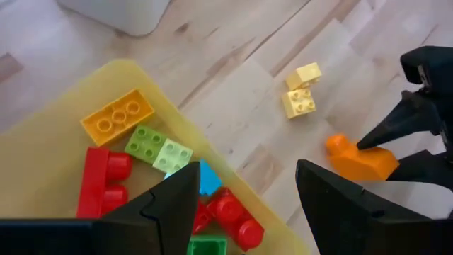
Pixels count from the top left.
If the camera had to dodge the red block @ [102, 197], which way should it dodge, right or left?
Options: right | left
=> right
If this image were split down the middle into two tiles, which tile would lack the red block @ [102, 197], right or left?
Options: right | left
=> right
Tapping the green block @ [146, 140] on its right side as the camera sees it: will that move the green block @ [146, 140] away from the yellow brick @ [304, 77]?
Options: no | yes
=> yes
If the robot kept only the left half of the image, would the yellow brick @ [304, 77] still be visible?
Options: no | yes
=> no
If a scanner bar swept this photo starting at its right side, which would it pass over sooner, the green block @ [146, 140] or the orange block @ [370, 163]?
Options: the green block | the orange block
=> the orange block
